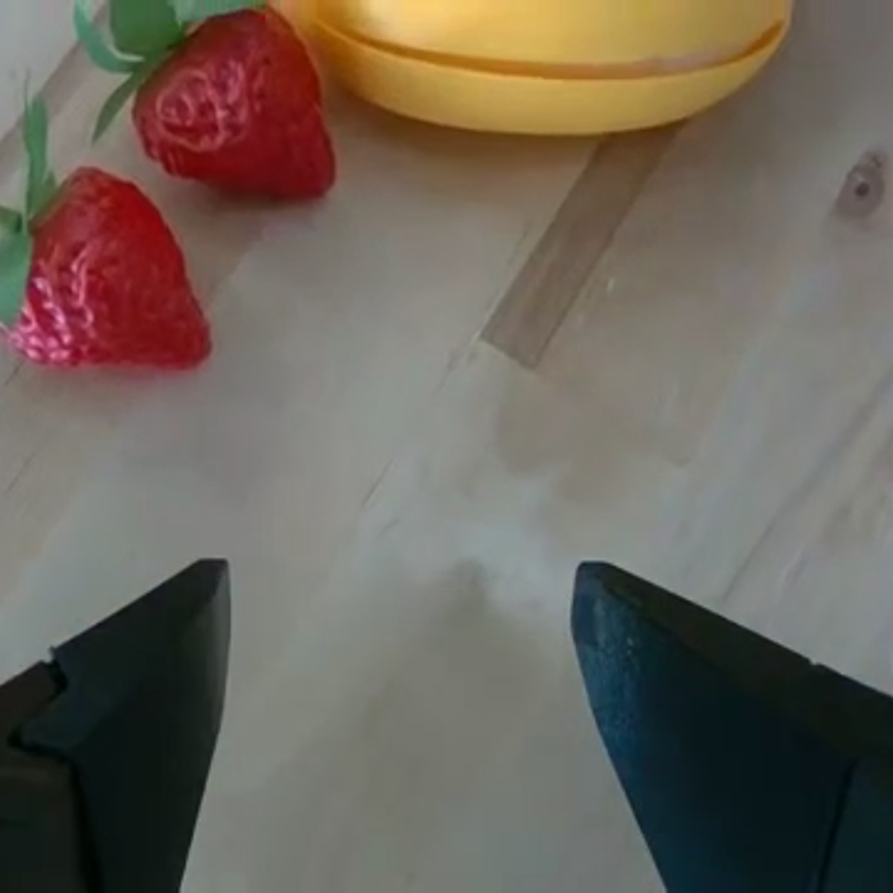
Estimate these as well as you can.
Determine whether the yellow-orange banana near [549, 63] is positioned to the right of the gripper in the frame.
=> yes
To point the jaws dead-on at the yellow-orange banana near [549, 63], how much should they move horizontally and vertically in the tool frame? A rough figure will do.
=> Move 2 centimeters to the right and 7 centimeters up.
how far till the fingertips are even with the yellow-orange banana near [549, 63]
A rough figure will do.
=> 4 centimeters from the fingertips.
